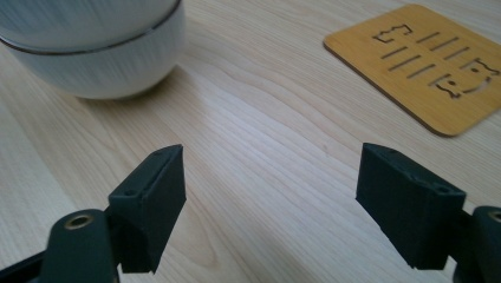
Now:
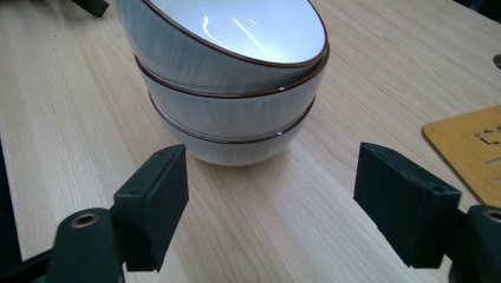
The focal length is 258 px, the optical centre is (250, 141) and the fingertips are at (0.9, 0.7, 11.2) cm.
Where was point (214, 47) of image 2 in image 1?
out of view
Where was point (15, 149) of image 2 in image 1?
out of view
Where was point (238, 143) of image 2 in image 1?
[90, 51]
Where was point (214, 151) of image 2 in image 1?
[74, 71]
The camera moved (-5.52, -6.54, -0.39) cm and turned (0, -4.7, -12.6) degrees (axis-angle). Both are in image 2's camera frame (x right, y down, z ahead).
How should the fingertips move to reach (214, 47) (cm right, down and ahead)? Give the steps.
Same point in image 1: out of view, so can't triangulate
Depth by eye ≈ 10.0 cm
Right of the camera = (x − centre x) × depth ÷ focal length = (214 − 250) × 10.0 ÷ 258 = -1.4 cm
Down from the camera = (y − centre y) × depth ÷ focal length = (47 − 141) × 10.0 ÷ 258 = -3.6 cm
Offset = (right, down, depth) − fingertips = (-1.4, -3.6, 10.0) − (0.9, 0.7, 11.2) = (-2.3, -4.3, -1.2) cm
Between the fingers? no
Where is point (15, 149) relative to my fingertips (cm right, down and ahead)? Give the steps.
Same point in image 1: out of view, so can't triangulate
Depth by eye ≈ 20.6 cm
Right of the camera = (x − centre x) × depth ÷ focal length = (15 − 250) × 20.6 ÷ 258 = -18.8 cm
Down from the camera = (y − centre y) × depth ÷ focal length = (149 − 141) × 20.6 ÷ 258 = 0.6 cm
Offset = (right, down, depth) − fingertips = (-18.8, 0.6, 20.6) − (0.9, 0.7, 11.2) = (-19.7, -0.1, 9.4) cm
Between the fingers? no
